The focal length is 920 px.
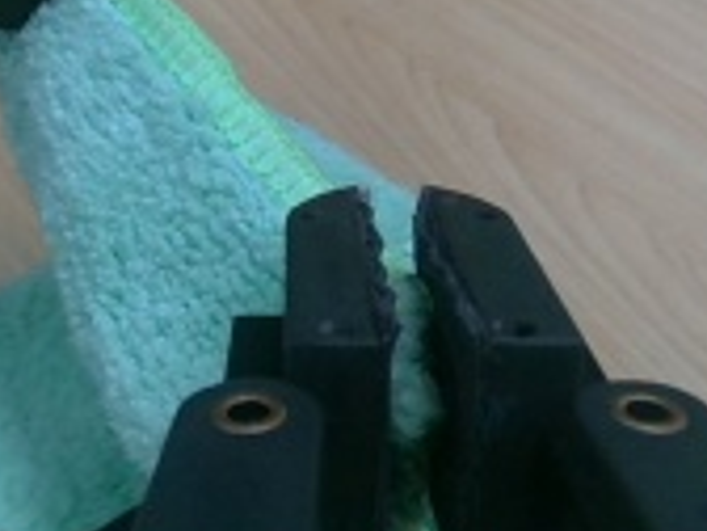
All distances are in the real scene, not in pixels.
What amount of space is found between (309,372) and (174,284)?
3.1 cm

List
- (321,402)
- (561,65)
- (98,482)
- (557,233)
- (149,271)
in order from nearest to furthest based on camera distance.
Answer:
1. (321,402)
2. (149,271)
3. (98,482)
4. (557,233)
5. (561,65)

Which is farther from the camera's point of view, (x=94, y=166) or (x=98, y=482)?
(x=98, y=482)

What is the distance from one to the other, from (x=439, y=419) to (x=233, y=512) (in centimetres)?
3.2

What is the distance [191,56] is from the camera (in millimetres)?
133

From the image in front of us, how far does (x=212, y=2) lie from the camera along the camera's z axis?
28.4 centimetres

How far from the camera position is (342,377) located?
7.4 centimetres

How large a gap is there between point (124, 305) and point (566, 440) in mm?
51

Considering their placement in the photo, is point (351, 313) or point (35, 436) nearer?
point (351, 313)

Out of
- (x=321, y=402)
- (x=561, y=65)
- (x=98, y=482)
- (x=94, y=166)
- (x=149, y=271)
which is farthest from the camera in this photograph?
(x=561, y=65)

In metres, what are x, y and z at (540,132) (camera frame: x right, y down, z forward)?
(0.051, -0.037, 0.251)

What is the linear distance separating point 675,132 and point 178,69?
16.9 cm

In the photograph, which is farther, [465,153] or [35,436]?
[465,153]

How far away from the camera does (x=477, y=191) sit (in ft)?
0.77

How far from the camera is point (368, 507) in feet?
0.25

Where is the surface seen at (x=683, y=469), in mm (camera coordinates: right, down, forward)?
(22, 14, 64)

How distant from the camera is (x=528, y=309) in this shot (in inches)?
3.12

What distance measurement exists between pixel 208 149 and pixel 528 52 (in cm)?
18.8

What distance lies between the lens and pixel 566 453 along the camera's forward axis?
0.07 m

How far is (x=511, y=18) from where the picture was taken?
0.29 m

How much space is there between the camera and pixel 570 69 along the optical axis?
0.27 m

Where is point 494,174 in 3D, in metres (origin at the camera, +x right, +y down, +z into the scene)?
(0.036, -0.024, 0.239)
